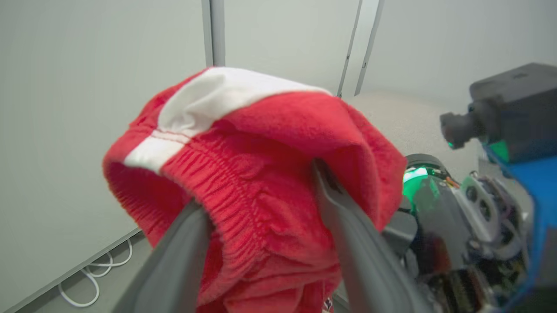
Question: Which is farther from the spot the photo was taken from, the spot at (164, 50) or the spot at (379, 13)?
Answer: The spot at (379, 13) is farther.

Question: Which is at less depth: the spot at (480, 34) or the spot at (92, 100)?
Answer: Looks like the spot at (92, 100).

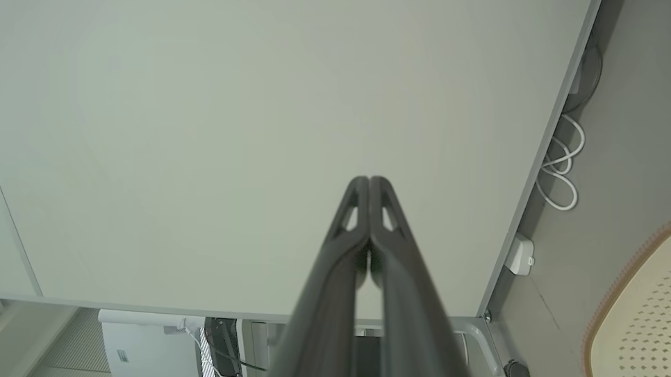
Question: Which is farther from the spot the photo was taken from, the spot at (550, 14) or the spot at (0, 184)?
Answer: The spot at (0, 184) is farther.

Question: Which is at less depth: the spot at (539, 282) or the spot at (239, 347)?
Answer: Looks like the spot at (539, 282).

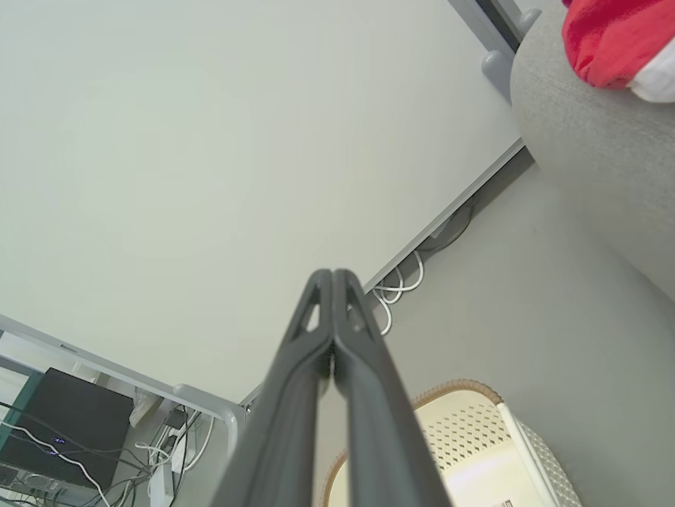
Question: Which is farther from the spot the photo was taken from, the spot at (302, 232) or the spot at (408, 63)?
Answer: The spot at (302, 232) is farther.

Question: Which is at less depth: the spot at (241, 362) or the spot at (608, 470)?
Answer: Looks like the spot at (608, 470).

